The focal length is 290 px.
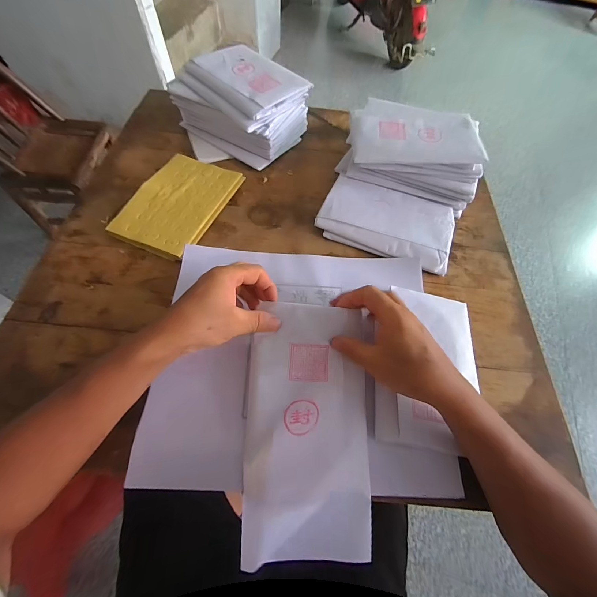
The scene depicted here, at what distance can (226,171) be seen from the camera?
496 mm

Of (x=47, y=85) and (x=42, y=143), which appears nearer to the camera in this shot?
(x=42, y=143)

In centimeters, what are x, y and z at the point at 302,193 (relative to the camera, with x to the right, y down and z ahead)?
(0.7, -18.3, 50.3)

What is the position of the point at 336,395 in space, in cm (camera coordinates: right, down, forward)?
(3.9, 10.2, 30.2)

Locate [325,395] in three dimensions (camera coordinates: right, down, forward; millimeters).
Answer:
(28, 101, 302)

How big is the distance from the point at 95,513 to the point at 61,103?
72.39 inches

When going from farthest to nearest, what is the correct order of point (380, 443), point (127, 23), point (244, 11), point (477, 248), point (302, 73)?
point (302, 73), point (244, 11), point (127, 23), point (477, 248), point (380, 443)

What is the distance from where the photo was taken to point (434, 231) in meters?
0.44

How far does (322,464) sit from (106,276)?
0.37 m

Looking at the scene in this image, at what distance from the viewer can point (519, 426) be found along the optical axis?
1.140 feet

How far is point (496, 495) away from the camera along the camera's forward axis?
27.5cm

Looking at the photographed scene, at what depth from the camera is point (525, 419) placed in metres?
0.35

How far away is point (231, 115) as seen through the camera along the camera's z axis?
1.494 feet

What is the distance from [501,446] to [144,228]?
498mm

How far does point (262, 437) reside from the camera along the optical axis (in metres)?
0.30

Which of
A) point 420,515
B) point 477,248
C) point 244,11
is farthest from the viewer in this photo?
point 244,11

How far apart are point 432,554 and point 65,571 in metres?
0.94

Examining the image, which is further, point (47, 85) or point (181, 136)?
point (47, 85)

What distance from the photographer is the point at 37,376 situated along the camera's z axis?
0.33 m

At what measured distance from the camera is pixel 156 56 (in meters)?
1.10

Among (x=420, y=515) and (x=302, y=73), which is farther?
(x=302, y=73)

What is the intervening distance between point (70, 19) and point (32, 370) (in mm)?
1713

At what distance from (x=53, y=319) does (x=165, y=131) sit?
0.41 metres
